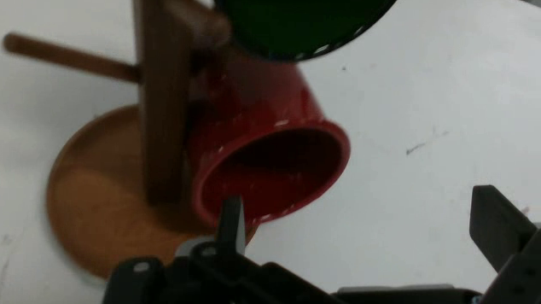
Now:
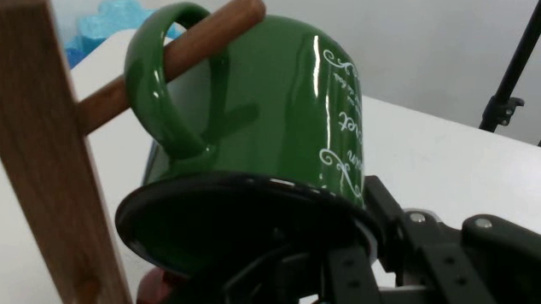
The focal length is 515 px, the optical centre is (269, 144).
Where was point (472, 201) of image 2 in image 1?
[441, 36]
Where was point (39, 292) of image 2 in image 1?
[44, 92]
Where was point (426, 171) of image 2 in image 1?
[402, 9]
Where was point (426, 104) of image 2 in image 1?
out of view
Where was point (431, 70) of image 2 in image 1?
out of view
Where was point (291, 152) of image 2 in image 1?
out of view
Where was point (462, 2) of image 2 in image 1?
out of view
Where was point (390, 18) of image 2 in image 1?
out of view
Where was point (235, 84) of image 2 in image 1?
out of view
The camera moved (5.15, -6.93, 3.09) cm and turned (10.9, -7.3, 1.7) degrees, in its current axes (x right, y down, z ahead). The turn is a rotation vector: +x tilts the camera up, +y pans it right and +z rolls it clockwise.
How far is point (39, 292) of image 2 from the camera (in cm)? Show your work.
Same point in image 1: (44, 92)
Lens distortion: small
Corrected for the turn = (44, 92) rotated by (-10.9, 7.3, -1.7) degrees = (119, 196)
Shift in y = 196 - 292 = -96 px
Pixels from centre = 196 - 144 = 52 px
Depth = (focal length * move down - pixels from centre * move ahead) / shift = (515 * (-6.93) - 52 * 3.09) / (-96) = (-3568.95 - 160.68) / (-96) = -3729.63 / (-96) = 38.9 cm
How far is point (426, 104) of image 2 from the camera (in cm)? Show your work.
Same point in image 1: out of view, so can't triangulate
Estimated depth ~ 105.2 cm
